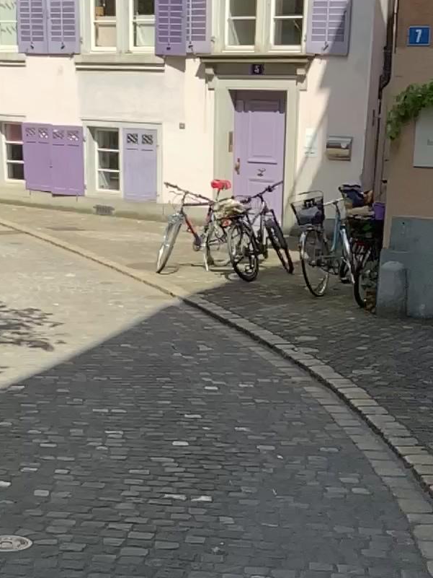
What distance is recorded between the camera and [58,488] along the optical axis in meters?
4.89

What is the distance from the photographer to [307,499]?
16.1 ft

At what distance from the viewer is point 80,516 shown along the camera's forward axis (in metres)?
4.50

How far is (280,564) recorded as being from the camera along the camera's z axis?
13.2 feet
